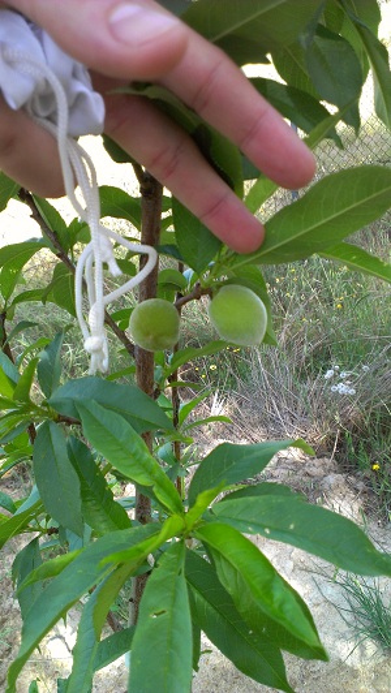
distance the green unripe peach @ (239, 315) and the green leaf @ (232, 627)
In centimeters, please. Roughly 16.0 cm in a straight line.
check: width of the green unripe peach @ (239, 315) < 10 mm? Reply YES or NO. NO.
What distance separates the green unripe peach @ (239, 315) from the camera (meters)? 0.508 m, roughly.
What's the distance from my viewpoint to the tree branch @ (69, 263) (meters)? Around 0.585 m.
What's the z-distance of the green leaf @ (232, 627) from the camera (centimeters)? Roughly 51.1 cm.
